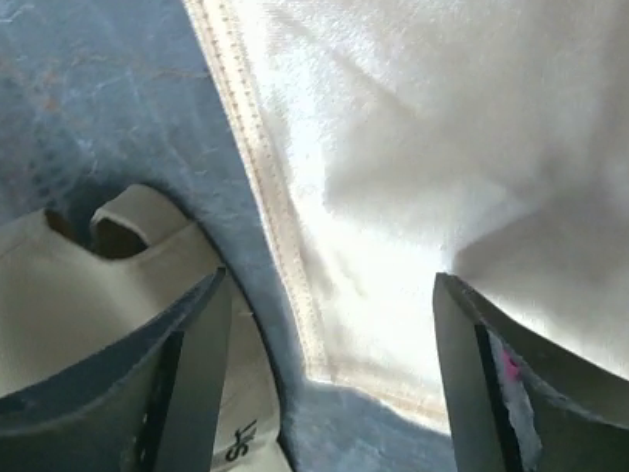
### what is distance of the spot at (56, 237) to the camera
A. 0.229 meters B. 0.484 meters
A. 0.229 meters

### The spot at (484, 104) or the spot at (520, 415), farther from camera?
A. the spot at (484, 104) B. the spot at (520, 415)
A. the spot at (484, 104)

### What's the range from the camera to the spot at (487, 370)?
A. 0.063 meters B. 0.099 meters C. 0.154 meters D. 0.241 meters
B. 0.099 meters

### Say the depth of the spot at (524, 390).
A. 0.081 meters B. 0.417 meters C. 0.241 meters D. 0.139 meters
A. 0.081 meters

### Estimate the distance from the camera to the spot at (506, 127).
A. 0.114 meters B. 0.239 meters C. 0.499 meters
A. 0.114 meters

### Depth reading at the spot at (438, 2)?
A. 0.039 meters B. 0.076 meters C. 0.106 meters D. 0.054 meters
C. 0.106 meters

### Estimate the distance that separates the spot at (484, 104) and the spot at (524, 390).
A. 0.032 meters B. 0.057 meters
B. 0.057 meters

